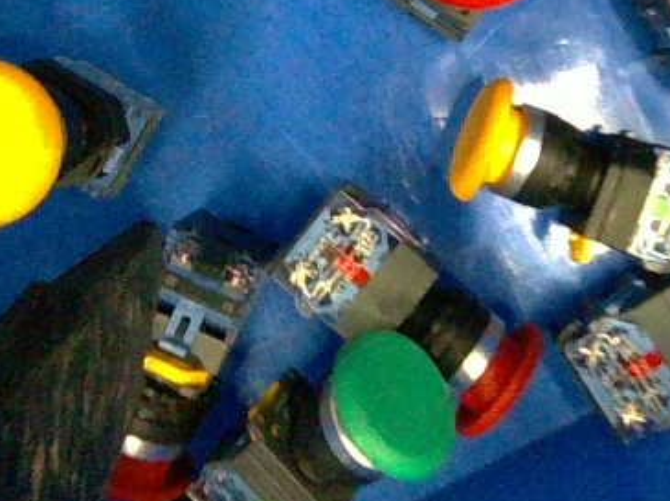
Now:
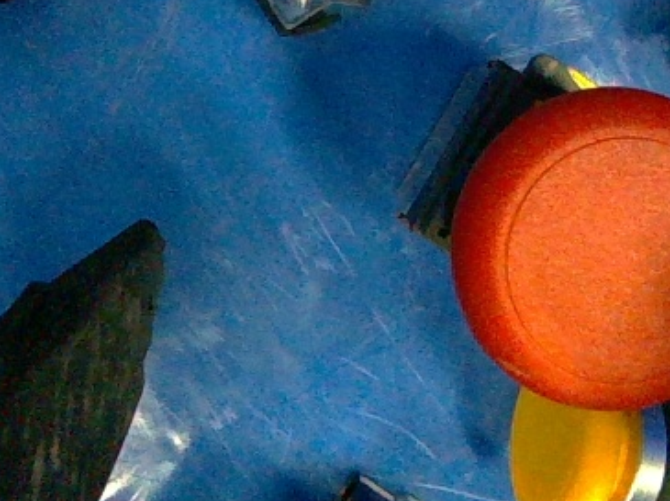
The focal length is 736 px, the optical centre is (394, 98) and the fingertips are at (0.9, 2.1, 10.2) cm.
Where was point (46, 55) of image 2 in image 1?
out of view
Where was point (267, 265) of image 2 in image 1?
[298, 36]
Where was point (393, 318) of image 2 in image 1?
[380, 77]
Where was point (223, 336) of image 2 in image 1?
[266, 81]
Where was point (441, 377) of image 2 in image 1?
[411, 121]
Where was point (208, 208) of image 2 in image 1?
out of view
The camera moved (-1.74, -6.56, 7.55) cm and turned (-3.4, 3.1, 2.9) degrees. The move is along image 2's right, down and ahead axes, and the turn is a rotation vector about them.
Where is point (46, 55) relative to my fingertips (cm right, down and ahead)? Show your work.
In image 1: out of view, so can't triangulate
Depth ≈ 14.5 cm
Right of the camera = (x - centre x) * depth / focal length = (46 - 394) * 14.5 / 736 = -6.9 cm
Down from the camera = (y - centre y) * depth / focal length = (55 - 98) * 14.5 / 736 = -0.8 cm
Offset = (right, down, depth) - fingertips = (-6.9, -0.8, 14.5) - (0.9, 2.1, 10.2) = (-7.8, -2.9, 4.3) cm
Would closing now pinch that exact spot? no
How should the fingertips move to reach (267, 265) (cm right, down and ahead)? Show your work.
In image 1: (298, 36)
Lens distortion: small
With the camera's turn undone = (298, 36) rotated by (3.4, -3.1, -2.9) degrees = (252, -3)
Disparity in y = -3 - 265 = -268 px
Pixels from centre = -3 - 98 = -101 px
Depth = (focal length * move down - pixels from centre * move ahead) / disparity = (736 * (-6.56) - (-101) * 7.55) / (-268) = (-4828.16 - (-762.55)) / (-268) = -4065.61 / (-268) = 15.2 cm
Right of the camera = (x - centre x) * depth / focal length = (267 - 394) * 15.2 / 736 = -2.6 cm
Down from the camera = (y - centre y) * depth / focal length = (265 - 98) * 15.2 / 736 = 3.4 cm
Offset = (right, down, depth) - fingertips = (-2.6, 3.4, 15.2) - (0.9, 2.1, 10.2) = (-3.5, 1.3, 5.0) cm
Would closing now pinch that exact spot? no
